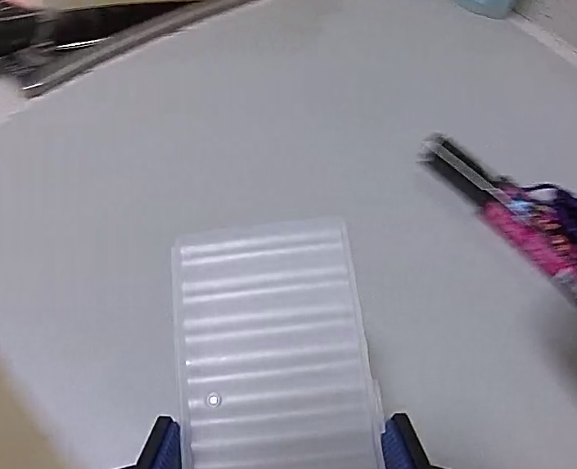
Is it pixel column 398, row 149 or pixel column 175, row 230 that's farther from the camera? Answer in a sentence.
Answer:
Pixel column 398, row 149 lies farther out.
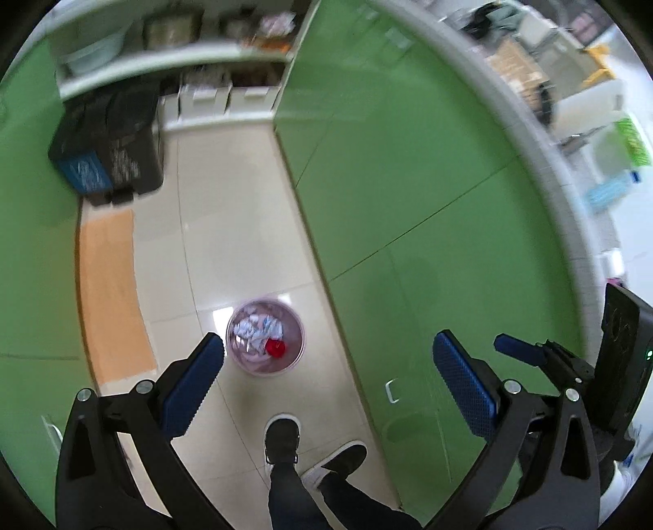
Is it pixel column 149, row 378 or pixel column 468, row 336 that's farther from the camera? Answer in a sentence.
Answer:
Pixel column 149, row 378 lies farther out.
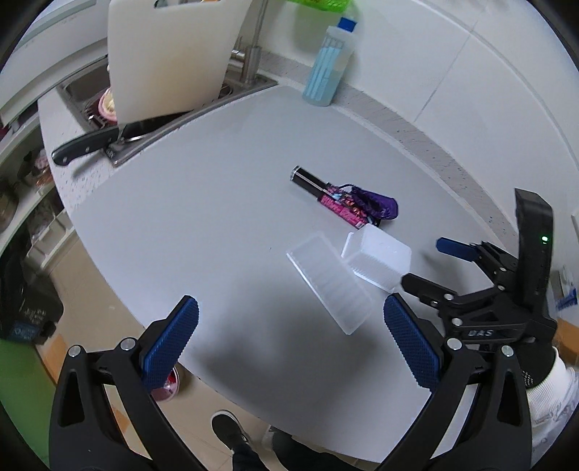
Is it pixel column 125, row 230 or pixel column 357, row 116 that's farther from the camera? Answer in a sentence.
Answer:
Pixel column 357, row 116 lies farther out.
